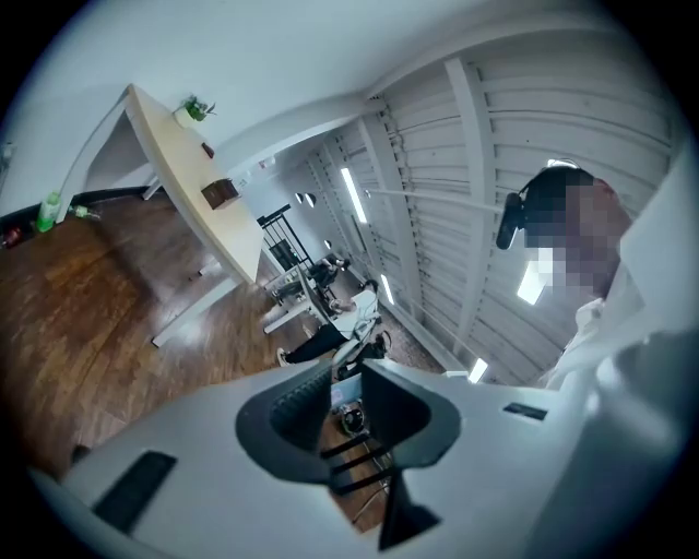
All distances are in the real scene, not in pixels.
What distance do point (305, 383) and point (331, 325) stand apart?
6.121 ft

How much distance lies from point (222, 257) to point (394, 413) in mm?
731

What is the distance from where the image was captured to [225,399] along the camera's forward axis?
51mm

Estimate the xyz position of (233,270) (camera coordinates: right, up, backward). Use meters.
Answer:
(-0.473, 0.036, -0.593)

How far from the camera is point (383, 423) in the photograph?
80 millimetres

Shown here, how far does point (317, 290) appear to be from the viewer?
8.524 feet

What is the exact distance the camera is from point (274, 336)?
6.805 feet

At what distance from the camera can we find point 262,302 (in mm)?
2340

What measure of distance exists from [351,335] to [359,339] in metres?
0.119

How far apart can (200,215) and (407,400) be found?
0.736m

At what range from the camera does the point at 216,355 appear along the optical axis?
979mm

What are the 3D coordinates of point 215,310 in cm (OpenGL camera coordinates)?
(-121.6, -28.9, -125.1)

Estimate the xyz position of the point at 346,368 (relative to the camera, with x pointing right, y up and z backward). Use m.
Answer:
(-0.031, -1.338, -2.278)

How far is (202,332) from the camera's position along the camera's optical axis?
964 mm

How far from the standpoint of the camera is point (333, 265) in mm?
2814

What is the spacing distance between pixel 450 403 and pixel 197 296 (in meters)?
1.663

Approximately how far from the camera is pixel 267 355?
1.628m
